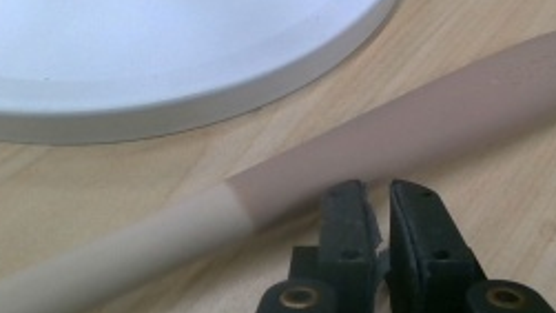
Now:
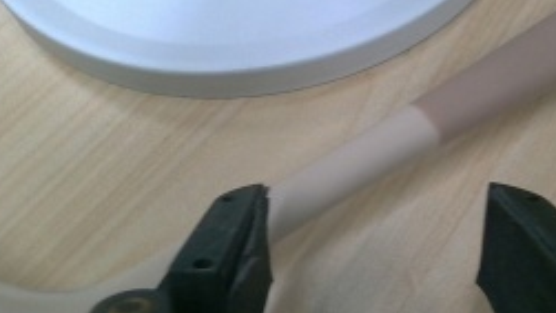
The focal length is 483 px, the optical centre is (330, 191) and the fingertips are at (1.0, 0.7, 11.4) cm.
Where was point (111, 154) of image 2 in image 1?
out of view
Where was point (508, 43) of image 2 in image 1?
[363, 116]
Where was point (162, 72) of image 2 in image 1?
out of view
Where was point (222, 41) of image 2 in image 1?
[28, 75]
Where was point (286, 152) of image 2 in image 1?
[82, 218]
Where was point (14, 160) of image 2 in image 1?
out of view
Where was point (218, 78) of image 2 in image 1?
[13, 120]
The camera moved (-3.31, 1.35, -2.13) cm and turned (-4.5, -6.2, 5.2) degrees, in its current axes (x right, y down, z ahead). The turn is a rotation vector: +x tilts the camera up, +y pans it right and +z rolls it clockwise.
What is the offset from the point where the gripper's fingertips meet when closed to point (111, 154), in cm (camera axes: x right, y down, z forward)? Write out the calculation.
Match in image 1: out of view, so can't triangulate
Estimated depth ~ 14.4 cm
Right of the camera = (x - centre x) * depth / focal length = (111 - 330) * 14.4 / 483 = -6.5 cm
Down from the camera = (y - centre y) * depth / focal length = (154 - 191) * 14.4 / 483 = -1.1 cm
Offset = (right, down, depth) - fingertips = (-6.5, -1.1, 14.4) - (1.0, 0.7, 11.4) = (-7.5, -1.8, 3.0) cm
Would closing now pinch that exact spot? no
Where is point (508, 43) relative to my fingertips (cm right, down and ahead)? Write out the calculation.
Match in image 1: (363, 116)
Lens distortion: small
Without the rotation = (363, 116) rotated by (4.5, 6.2, -5.2) degrees = (408, 70)
Disparity in x = 408 - 508 = -100 px
Pixels from centre = 408 - 330 = 78 px
Depth = (focal length * move right - pixels from centre * move ahead) / disparity = (483 * (-3.31) - 78 * (-2.13)) / (-100) = (-1598.73 - (-166.14)) / (-100) = -1432.59 / (-100) = 14.3 cm
Right of the camera = (x - centre x) * depth / focal length = (508 - 330) * 14.3 / 483 = 5.3 cm
Down from the camera = (y - centre y) * depth / focal length = (43 - 191) * 14.3 / 483 = -4.4 cm
Offset = (right, down, depth) - fingertips = (5.3, -4.4, 14.3) - (1.0, 0.7, 11.4) = (4.3, -5.1, 2.9) cm
Would closing now pinch that exact spot? no
